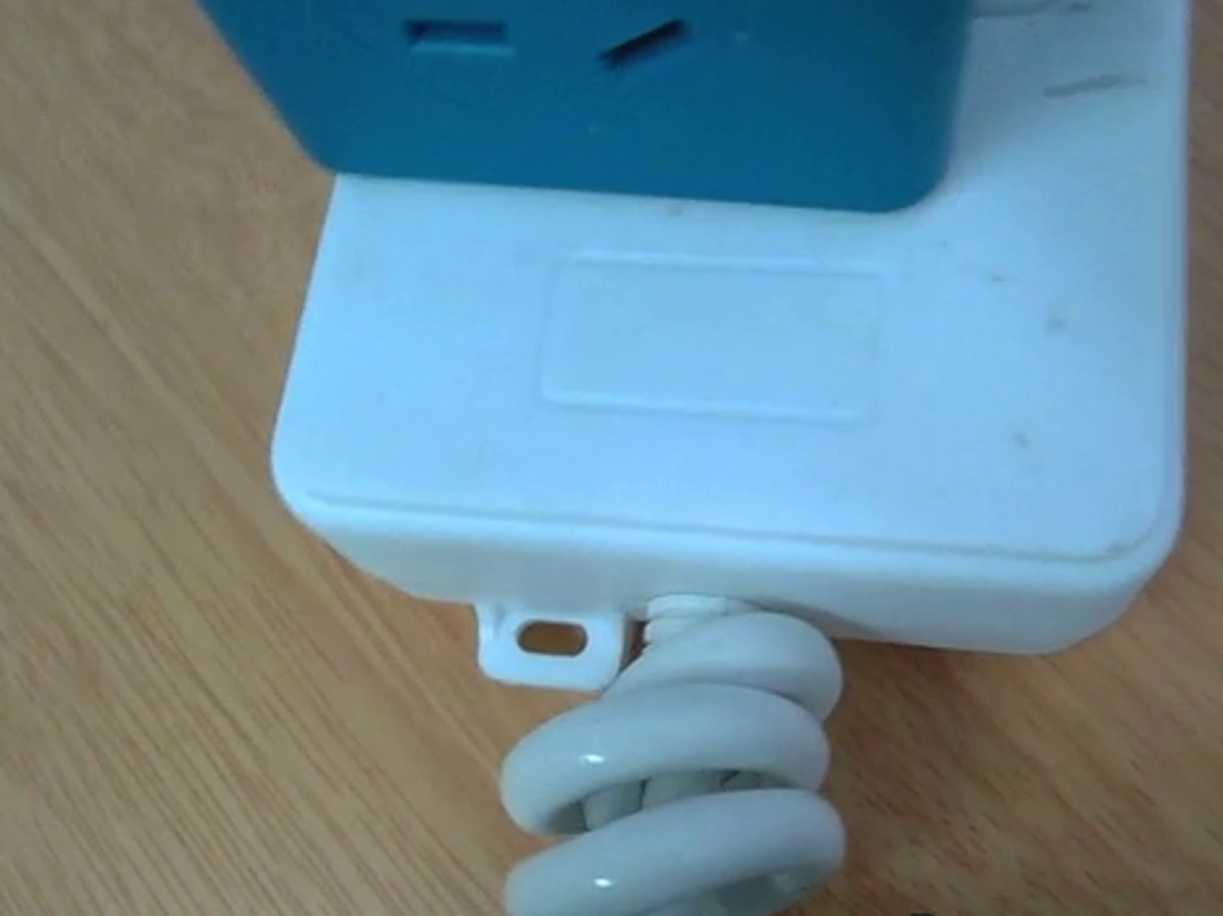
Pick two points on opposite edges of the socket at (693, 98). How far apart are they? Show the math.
Real span ≈ 5.4 cm
Endpoints: (269, 98), (956, 98)
Apparent span = 956 − 269 = 687 px
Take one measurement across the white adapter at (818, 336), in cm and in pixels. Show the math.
Real span ≈ 7.6 cm
Endpoints: (288, 380), (1184, 307)
Apparent span = √((1184 − 288)² + (380 − 307)²) = 899 px
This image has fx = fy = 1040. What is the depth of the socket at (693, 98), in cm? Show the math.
Depth = focal length × real span ÷ apparent span = 1040 × 5.4 ÷ 687 = 8.2 cm
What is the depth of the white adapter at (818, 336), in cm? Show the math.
Depth = focal length × real span ÷ apparent span = 1040 × 7.6 ÷ 899 = 8.8 cm
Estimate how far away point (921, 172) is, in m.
0.08
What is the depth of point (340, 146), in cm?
8.7
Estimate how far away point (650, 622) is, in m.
0.09
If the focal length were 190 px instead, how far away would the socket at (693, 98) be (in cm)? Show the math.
Depth = focal length × real span ÷ apparent span = 190 × 5.4 ÷ 687 = 1.5 cm
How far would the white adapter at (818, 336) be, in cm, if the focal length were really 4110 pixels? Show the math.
Depth = focal length × real span ÷ apparent span = 4110 × 7.6 ÷ 899 = 34.7 cm
